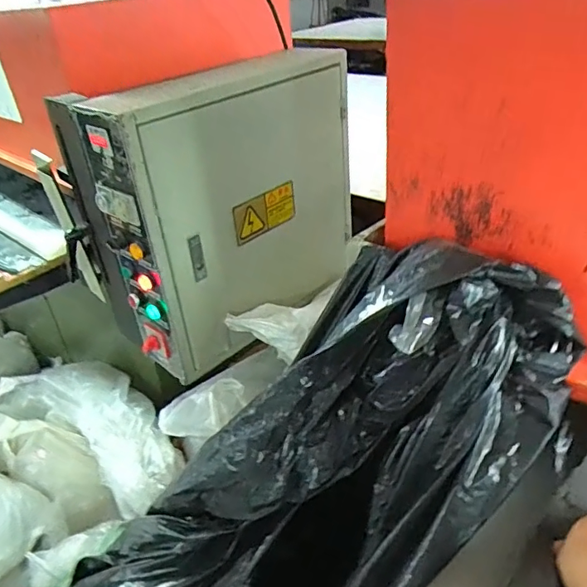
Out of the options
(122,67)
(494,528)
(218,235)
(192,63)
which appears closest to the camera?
(494,528)

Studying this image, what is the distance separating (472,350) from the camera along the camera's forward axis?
1.546 ft

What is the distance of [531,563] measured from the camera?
41.3cm

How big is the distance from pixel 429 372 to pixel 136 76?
2.901 ft

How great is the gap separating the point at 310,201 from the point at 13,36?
2.232 feet

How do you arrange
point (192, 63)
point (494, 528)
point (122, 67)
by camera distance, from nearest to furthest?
point (494, 528) < point (122, 67) < point (192, 63)

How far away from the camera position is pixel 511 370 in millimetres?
469

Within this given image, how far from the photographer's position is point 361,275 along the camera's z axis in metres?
0.583

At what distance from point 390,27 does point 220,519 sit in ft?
1.846

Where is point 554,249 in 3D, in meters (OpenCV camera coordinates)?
(0.236, -0.039, 0.466)

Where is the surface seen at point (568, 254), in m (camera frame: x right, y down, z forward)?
(0.244, -0.034, 0.458)

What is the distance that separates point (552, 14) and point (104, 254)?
868 mm

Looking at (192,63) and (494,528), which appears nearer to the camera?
(494,528)

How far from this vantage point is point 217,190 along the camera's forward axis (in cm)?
87.4

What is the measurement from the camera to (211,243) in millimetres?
898

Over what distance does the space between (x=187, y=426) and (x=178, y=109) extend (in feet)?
2.135

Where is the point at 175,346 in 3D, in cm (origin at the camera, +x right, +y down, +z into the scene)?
(-21.9, 9.9, 95.5)

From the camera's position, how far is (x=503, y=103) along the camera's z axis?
0.437 m

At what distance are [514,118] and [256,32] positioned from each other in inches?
36.90

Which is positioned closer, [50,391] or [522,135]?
[522,135]

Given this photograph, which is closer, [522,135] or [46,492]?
[522,135]

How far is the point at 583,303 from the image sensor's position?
0.467 meters

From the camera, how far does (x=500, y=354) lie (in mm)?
467
